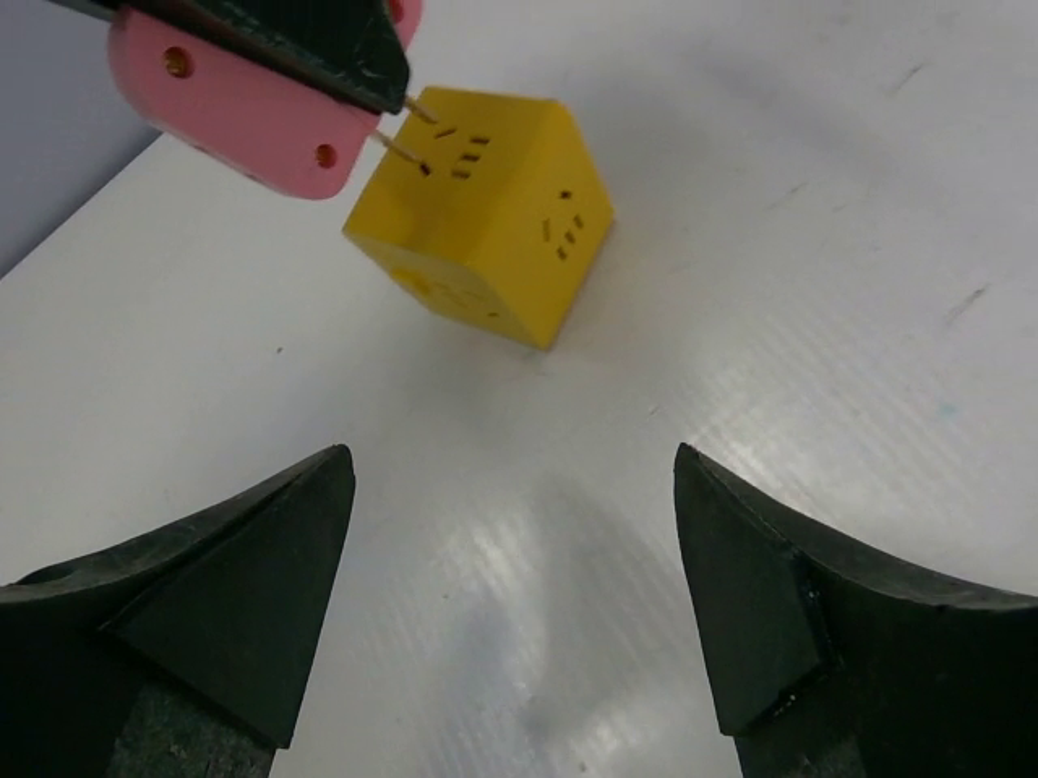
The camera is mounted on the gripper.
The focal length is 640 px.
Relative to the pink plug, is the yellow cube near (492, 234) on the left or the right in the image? Right.
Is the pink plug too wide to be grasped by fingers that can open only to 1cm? Yes.
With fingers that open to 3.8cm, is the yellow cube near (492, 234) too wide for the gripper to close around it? Yes.
